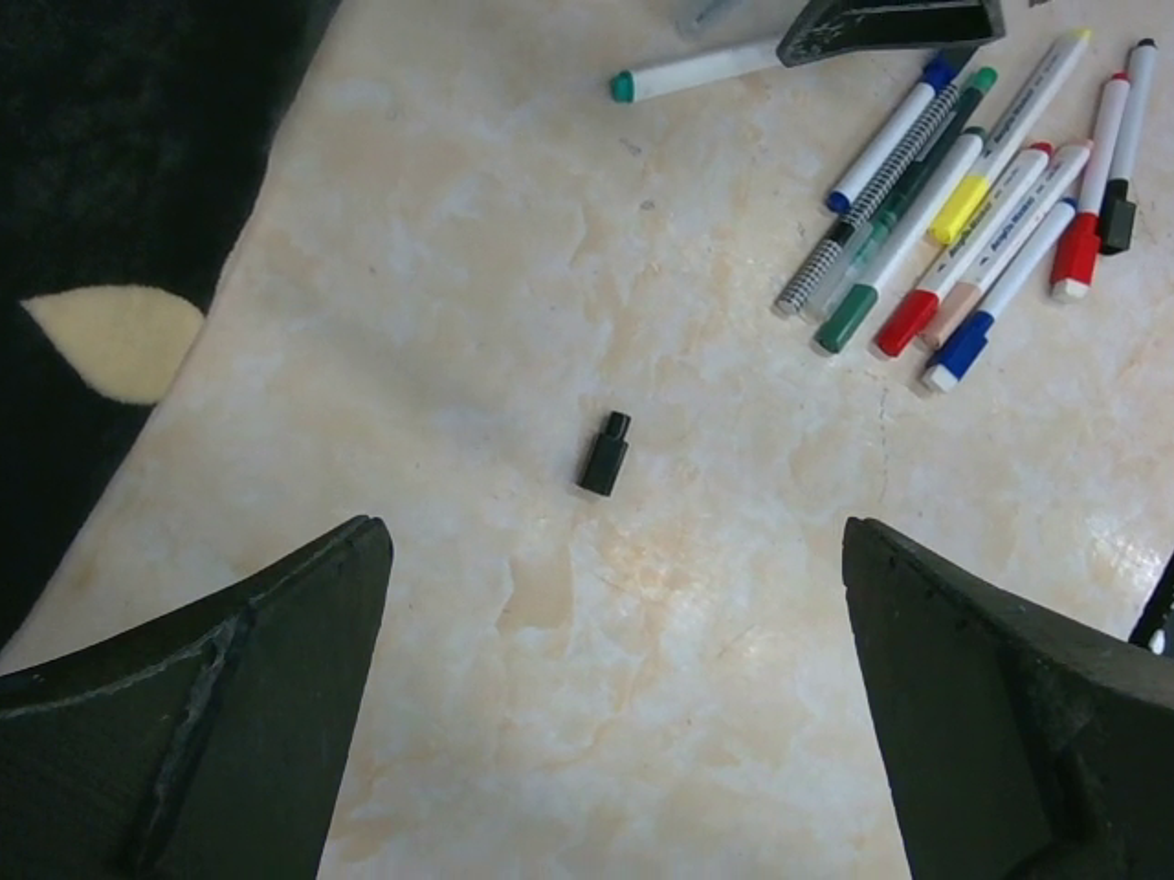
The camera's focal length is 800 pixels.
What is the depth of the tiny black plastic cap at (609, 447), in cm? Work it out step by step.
Real size ≈ 3.4 cm
Opposite edges: (593, 492), (622, 413)
Size in the image = √((622 - 593)² + (492 - 413)²) = 84 px
Distance = focal length · real size / size in the image = 800 · 3.4 / 84 = 32.4 cm
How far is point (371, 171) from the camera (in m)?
0.314
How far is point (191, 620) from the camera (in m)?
0.095
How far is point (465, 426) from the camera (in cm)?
31.6
